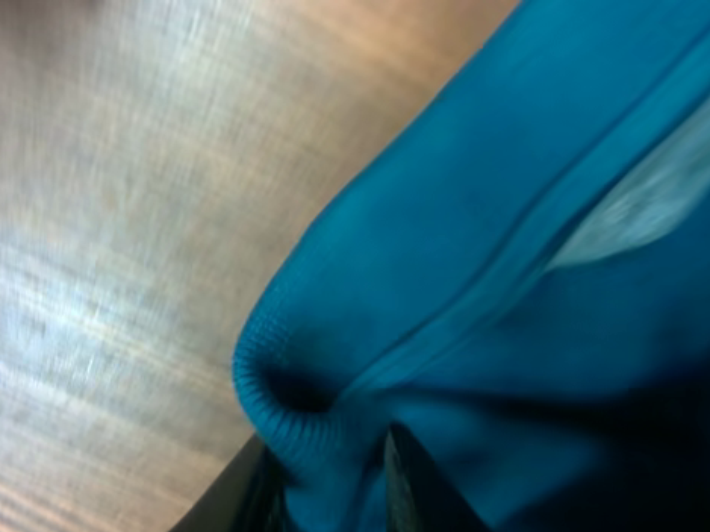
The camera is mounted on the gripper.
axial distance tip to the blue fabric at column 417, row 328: 1.1cm
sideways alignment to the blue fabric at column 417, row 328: right by 1.6cm
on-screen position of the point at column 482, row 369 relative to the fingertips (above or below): above
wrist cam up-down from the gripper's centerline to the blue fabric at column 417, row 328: up by 2.1cm
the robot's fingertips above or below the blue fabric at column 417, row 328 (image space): below
